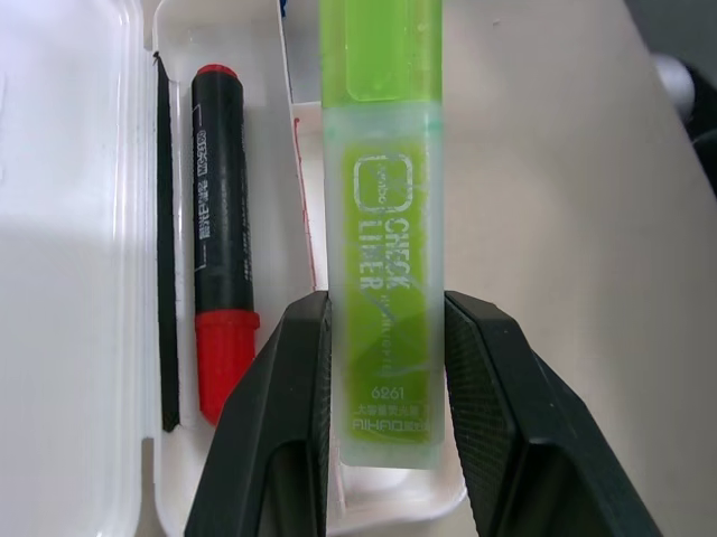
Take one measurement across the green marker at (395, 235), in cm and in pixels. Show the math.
True size ≈ 2.4 cm
Edge pixels: (327, 235), (443, 235)
Apparent size = 443 - 327 = 116 px
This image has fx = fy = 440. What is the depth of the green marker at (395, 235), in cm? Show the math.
Distance = focal length · true size / apparent size = 440 · 2.4 / 116 = 9.1 cm
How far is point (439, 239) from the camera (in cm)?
8.9
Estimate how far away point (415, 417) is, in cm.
9.5
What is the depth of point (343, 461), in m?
0.107
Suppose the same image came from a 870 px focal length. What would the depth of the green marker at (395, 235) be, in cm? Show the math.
Distance = focal length · true size / apparent size = 870 · 2.4 / 116 = 18.0 cm
